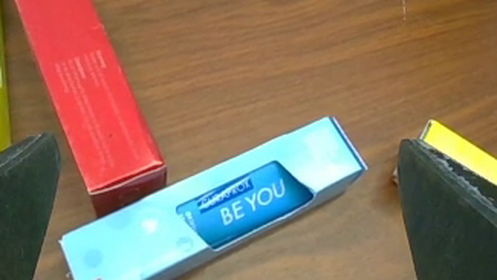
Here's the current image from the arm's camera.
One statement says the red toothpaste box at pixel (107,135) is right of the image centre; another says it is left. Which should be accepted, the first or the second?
the second
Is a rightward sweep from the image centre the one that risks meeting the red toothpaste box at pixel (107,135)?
no
